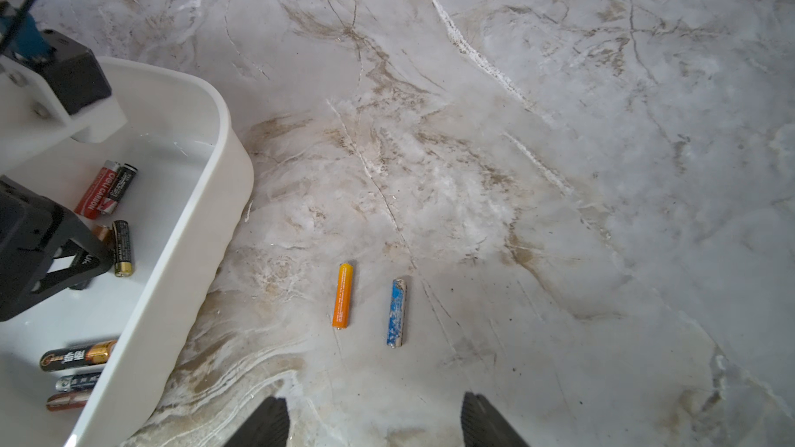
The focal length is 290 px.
The blue battery at 397,312 sits on which side of the fingers, left or right? Reply in plain English. For alignment with the blue battery at 397,312, the direction of travel is right.
how much distance between gripper fingers and the orange battery at 343,295
Reply in plain English. The orange battery at 343,295 sits 11.7 centimetres from the gripper's fingertips.
Would the blue battery at 397,312 remain out ahead of the end effector after it moves 6.7 centimetres forward? (yes/no) Yes
